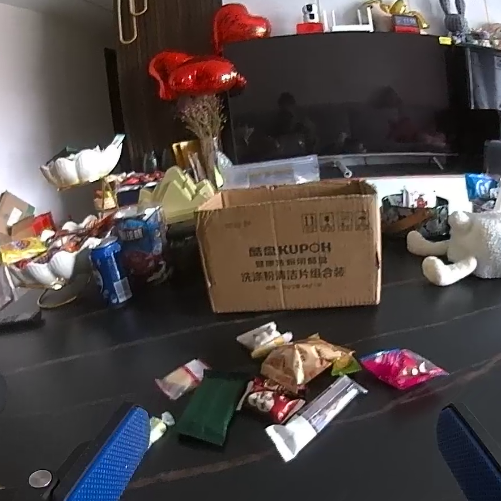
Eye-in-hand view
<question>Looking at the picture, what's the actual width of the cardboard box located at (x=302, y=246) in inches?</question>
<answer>Roughly 9.1 inches</answer>
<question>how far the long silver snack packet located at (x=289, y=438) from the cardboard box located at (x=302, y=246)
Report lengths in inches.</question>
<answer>Roughly 9.5 inches</answer>
